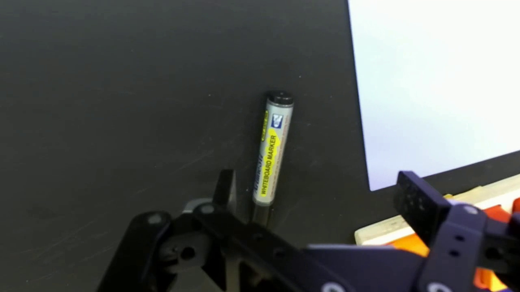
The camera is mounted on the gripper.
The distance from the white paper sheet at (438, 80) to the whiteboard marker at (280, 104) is 12.5 cm.
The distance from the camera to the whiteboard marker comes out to 20.1 cm.
